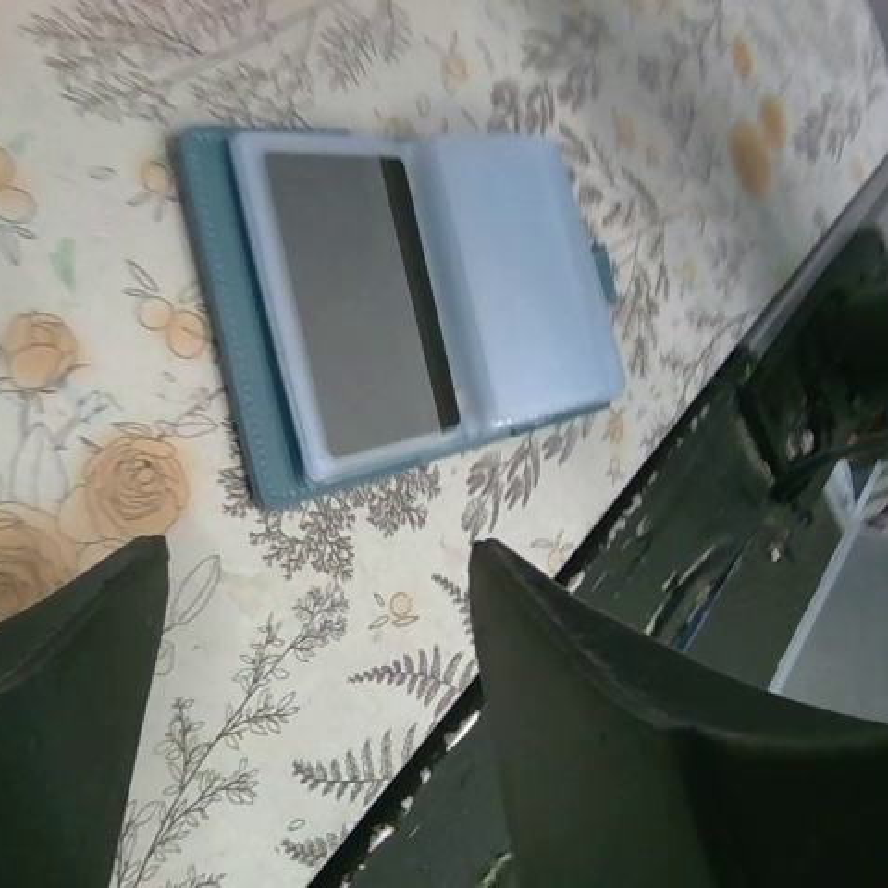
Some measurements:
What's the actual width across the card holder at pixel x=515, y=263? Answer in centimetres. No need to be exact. 10 cm
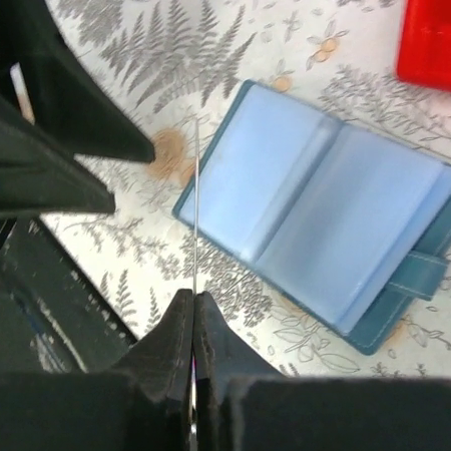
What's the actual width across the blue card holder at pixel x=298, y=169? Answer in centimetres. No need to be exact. 10 cm
